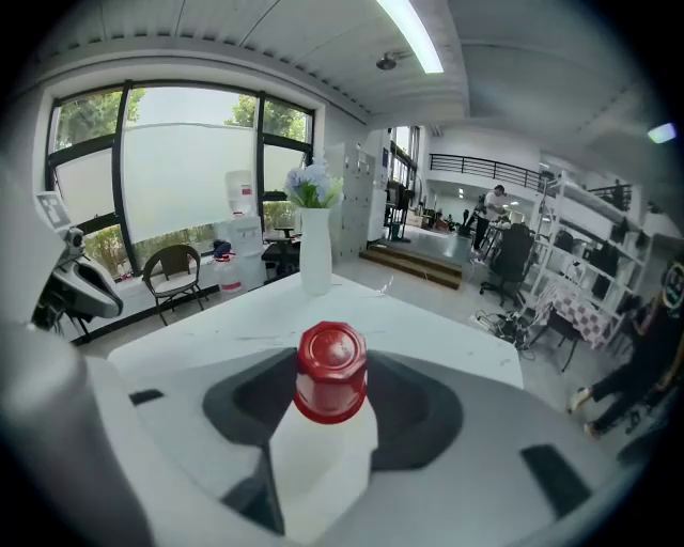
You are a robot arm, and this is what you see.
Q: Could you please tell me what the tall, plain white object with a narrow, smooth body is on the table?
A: It is a vase holding flowers.
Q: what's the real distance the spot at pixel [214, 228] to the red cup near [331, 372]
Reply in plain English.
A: Roughly 2.48 m.
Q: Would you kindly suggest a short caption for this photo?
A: Wrist camera view of a bright workshop
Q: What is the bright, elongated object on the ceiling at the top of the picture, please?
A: A ceiling light
